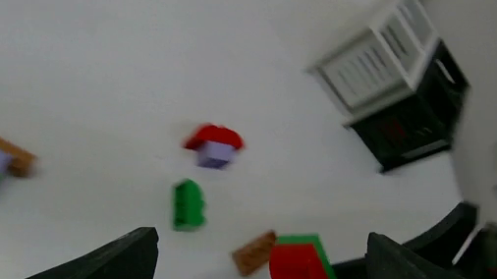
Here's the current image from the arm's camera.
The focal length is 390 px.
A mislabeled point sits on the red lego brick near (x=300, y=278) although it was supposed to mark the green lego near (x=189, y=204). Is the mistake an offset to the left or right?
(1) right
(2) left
1
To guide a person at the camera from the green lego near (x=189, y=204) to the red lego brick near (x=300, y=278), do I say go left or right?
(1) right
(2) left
1
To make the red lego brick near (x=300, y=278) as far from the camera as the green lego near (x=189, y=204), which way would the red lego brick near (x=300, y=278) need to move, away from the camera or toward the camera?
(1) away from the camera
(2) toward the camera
1
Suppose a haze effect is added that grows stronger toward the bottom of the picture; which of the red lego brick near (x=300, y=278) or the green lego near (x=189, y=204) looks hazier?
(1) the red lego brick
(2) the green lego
1
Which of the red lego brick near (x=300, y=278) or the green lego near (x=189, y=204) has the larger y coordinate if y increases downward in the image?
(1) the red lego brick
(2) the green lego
1
